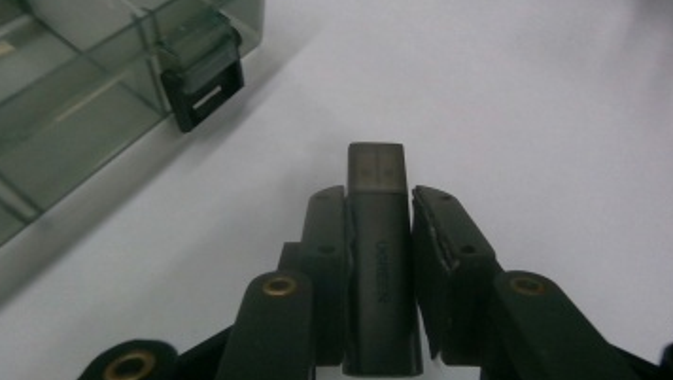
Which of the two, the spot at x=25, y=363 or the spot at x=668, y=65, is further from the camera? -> spot at x=668, y=65
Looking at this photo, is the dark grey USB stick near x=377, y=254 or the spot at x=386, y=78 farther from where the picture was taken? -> spot at x=386, y=78
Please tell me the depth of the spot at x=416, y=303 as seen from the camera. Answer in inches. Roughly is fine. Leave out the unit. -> 3
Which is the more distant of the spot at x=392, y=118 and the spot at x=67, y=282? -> spot at x=392, y=118
